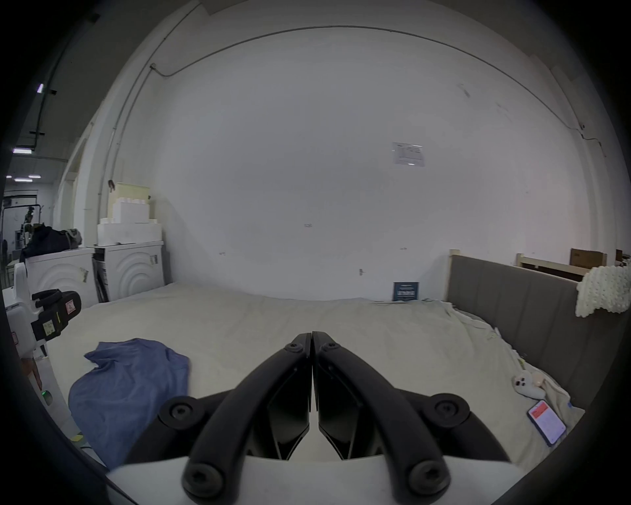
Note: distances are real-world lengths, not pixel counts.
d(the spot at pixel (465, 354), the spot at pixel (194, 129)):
91 inches
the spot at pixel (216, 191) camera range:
49 inches
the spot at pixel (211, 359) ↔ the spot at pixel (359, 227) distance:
41 inches
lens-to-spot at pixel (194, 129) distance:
48 inches
